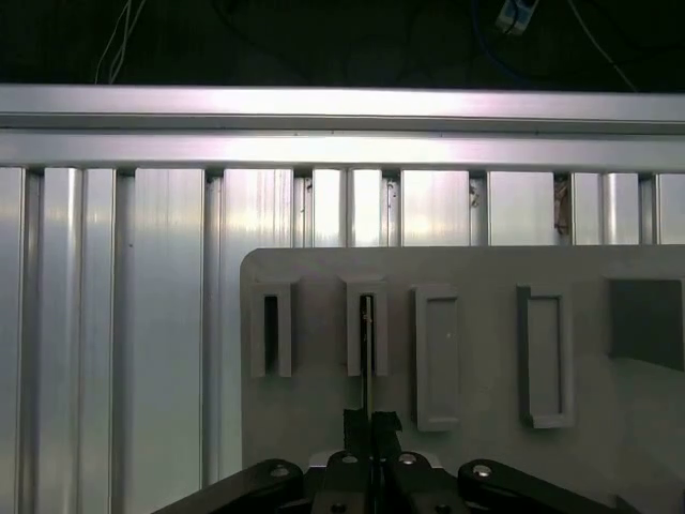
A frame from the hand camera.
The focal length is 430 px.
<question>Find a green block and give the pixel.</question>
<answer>I can't find the green block in this picture.</answer>
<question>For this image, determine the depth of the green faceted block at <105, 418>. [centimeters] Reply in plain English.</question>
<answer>This photo doesn't show any green faceted block.</answer>
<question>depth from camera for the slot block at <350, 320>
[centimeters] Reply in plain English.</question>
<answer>About 16.2 centimetres.</answer>
